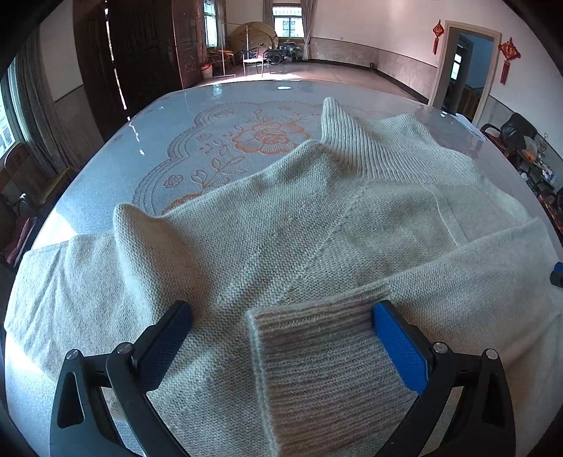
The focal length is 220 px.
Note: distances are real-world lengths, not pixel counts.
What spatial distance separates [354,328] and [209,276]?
9.5 cm

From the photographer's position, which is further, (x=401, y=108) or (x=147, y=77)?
(x=147, y=77)

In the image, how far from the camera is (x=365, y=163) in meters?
0.215

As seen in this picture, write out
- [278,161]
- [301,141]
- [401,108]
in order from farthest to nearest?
1. [401,108]
2. [301,141]
3. [278,161]

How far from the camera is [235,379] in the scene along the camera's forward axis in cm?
9.6

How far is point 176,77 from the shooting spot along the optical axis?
6.257ft

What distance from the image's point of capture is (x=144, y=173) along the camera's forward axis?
0.210m

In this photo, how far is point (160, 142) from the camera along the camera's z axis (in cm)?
25.5

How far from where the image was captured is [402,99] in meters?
0.413

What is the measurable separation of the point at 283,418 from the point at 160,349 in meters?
0.069

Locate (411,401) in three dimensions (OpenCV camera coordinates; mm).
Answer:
(74, 92, 81)

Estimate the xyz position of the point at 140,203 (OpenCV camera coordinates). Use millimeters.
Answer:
(-138, -35, 179)

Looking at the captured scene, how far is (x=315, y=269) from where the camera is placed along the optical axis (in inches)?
5.43

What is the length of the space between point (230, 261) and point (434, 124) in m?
0.477

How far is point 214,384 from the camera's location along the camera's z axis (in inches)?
3.66

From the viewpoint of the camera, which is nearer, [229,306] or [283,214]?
[229,306]

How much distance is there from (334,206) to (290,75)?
464.0cm
